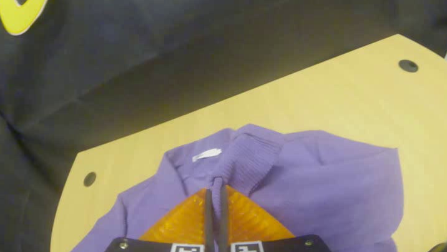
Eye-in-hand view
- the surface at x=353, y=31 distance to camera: 39 cm
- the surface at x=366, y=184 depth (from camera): 18 cm
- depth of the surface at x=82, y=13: 28 cm
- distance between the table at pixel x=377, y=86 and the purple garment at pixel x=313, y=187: 30 cm
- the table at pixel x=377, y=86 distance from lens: 32 cm
